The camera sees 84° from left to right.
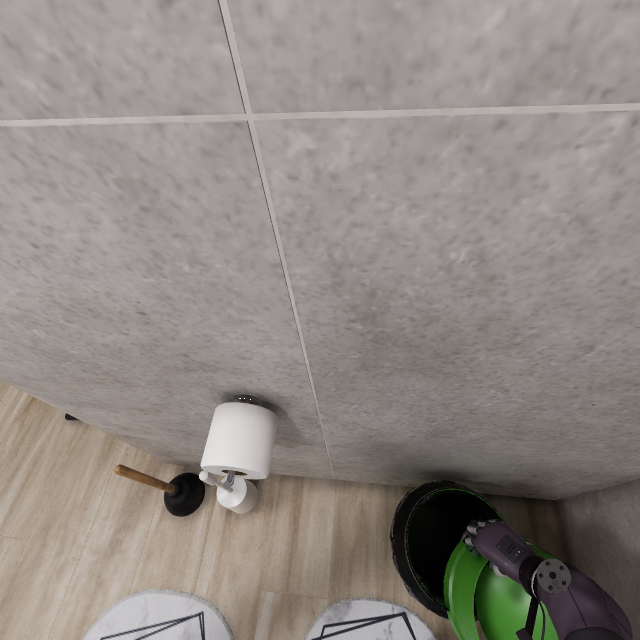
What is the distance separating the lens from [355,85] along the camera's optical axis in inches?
7.54

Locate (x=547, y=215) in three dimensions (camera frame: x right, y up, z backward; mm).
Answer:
(158, 73, -248)

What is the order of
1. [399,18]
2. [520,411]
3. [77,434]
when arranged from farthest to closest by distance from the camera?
[77,434] > [520,411] > [399,18]

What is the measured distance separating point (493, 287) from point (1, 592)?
1.634 metres

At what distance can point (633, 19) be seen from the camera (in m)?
0.158

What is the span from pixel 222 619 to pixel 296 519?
322 mm

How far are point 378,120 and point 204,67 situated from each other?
0.099 m

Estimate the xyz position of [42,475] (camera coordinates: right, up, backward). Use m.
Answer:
(-1.003, -0.562, -1.289)

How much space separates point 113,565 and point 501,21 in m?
1.506

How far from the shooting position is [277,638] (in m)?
0.994

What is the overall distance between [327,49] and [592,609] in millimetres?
676

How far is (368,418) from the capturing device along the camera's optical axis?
64.5 cm

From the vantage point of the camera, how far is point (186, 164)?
0.795 ft

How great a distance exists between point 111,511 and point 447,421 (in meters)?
1.193

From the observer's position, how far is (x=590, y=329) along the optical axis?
35.4 centimetres

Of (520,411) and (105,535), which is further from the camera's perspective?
(105,535)

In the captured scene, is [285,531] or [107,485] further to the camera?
[107,485]

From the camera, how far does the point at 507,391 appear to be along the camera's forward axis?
0.493 meters

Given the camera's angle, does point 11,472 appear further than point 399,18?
Yes

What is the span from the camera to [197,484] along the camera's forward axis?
1194 millimetres

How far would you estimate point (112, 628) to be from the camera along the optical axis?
1028 mm

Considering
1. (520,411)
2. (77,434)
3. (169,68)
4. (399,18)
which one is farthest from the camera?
(77,434)

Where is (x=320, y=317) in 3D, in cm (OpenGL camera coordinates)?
(0.1, 0.3, -38.4)
